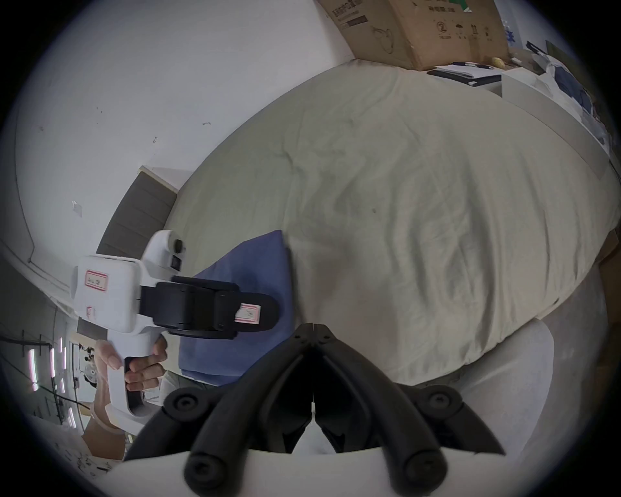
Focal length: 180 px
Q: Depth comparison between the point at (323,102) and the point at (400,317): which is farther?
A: The point at (323,102) is deeper.
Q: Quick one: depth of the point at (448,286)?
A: Looks like 13.5 centimetres.
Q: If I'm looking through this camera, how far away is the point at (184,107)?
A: 68.6 centimetres from the camera.
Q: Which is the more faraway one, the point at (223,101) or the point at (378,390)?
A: The point at (223,101) is more distant.
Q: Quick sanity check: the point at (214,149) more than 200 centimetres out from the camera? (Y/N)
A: N
